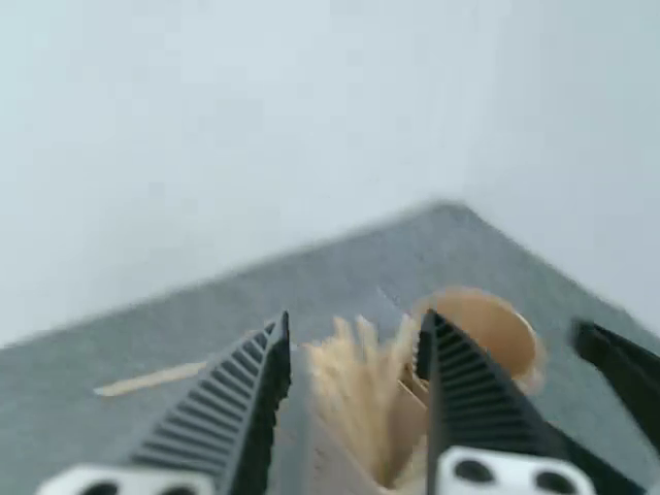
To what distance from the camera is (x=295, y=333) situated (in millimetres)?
517

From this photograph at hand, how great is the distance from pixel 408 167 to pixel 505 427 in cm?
63.6

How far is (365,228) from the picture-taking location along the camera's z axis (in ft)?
2.323

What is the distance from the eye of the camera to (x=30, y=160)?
15.27 inches

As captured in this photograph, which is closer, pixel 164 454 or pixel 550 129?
pixel 164 454

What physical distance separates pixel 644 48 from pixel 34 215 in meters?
0.667

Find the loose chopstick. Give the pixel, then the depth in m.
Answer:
[150, 378], 0.445 m

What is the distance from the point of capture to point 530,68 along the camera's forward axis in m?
0.644

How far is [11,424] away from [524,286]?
60.6cm

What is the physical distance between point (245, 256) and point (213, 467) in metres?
0.523

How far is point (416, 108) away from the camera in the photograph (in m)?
0.634

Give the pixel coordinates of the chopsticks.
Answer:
[356,387]

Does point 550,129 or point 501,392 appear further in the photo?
point 550,129

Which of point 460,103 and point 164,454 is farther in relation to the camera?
point 460,103

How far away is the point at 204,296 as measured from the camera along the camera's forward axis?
0.541 meters

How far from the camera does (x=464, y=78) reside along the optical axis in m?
0.662

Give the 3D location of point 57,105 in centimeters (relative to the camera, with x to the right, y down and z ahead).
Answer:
(-21.9, -11.5, 37.8)

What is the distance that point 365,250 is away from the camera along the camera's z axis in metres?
0.661

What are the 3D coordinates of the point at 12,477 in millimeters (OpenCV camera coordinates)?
(-243, 178, 356)

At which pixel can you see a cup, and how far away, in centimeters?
(490, 325), 31.5 centimeters
